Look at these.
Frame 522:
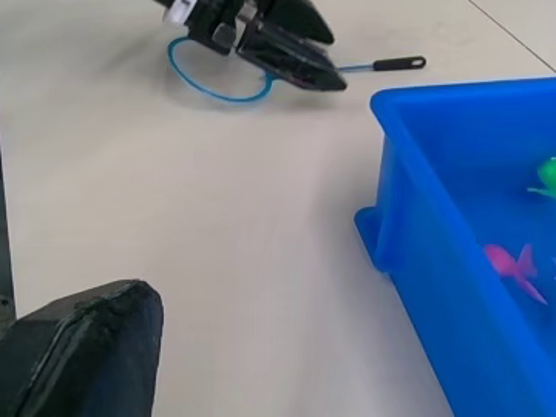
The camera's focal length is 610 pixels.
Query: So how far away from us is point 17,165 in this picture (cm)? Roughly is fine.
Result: 38 centimeters
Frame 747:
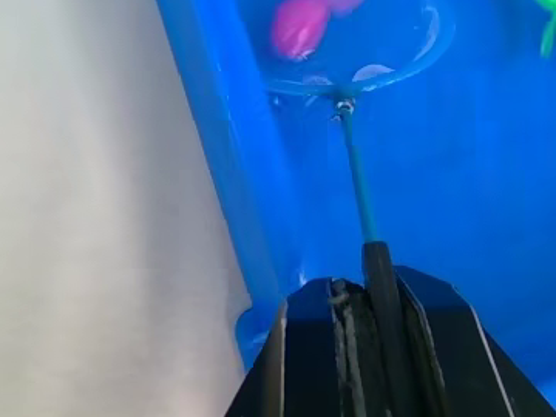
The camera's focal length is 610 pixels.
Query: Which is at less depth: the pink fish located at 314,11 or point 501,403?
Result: Point 501,403
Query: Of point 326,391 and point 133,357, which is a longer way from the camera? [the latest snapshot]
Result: Point 133,357
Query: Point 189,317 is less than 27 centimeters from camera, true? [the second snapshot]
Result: Yes
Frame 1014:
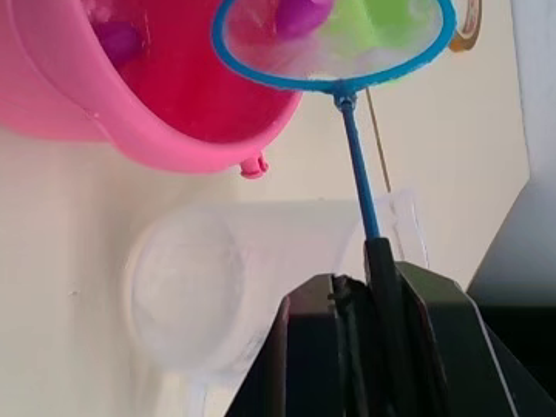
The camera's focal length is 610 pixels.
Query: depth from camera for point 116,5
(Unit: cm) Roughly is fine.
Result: 24 centimeters
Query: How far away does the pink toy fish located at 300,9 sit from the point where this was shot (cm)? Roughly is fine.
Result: 19 centimeters
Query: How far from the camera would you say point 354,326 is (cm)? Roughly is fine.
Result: 8 centimeters
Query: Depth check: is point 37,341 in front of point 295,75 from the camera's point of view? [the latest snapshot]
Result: No
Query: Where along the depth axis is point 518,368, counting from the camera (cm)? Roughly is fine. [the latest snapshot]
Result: 7 centimeters
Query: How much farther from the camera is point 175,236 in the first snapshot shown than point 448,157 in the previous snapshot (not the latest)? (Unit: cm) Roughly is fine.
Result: 12 centimeters
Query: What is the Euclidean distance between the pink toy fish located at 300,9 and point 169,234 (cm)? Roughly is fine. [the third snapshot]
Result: 14 centimeters
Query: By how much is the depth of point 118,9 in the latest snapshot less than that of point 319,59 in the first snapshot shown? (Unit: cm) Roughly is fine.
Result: 15 centimeters
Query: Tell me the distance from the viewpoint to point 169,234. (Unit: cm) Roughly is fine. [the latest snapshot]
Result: 29 centimeters
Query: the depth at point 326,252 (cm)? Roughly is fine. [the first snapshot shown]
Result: 33 centimeters
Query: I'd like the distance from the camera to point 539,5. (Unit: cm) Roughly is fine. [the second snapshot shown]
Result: 24 centimeters
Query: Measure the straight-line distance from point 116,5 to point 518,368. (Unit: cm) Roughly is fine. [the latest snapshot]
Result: 22 centimeters
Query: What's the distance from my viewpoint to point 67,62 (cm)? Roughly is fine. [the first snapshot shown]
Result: 46 centimeters
